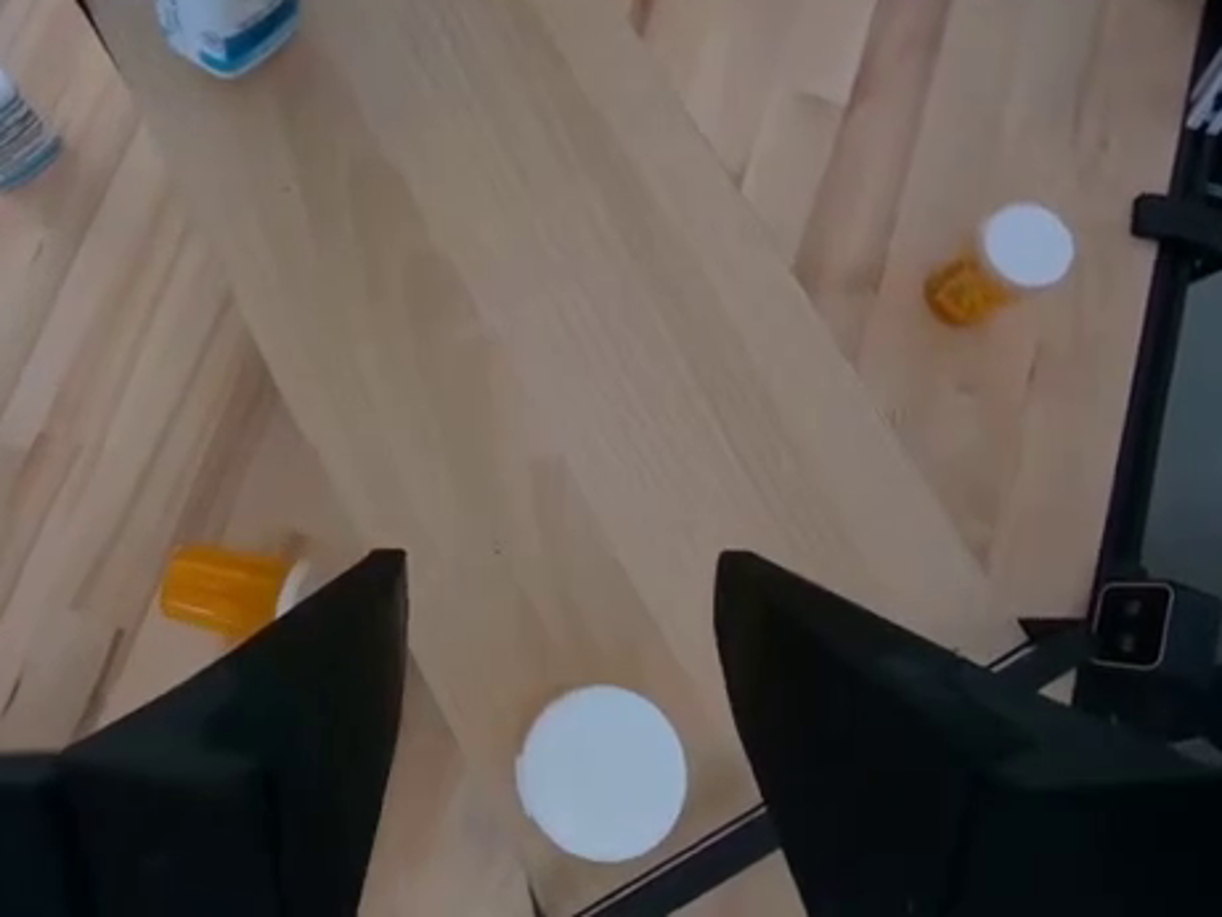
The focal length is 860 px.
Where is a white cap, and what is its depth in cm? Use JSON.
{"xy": [603, 767], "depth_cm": 23.1}
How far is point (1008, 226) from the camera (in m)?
0.428
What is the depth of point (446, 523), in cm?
31.1
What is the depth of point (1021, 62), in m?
0.523
